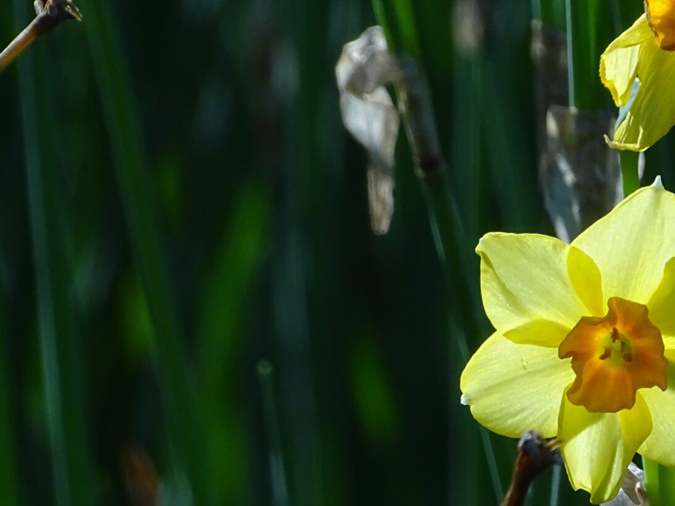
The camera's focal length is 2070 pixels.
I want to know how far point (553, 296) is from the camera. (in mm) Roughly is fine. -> Roughly 309 millimetres.
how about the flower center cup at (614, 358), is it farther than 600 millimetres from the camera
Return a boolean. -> False
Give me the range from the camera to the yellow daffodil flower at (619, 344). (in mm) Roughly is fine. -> Roughly 309 millimetres.
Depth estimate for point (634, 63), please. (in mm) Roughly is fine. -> Roughly 300 millimetres.
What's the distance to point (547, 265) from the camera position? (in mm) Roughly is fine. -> Roughly 306 millimetres.
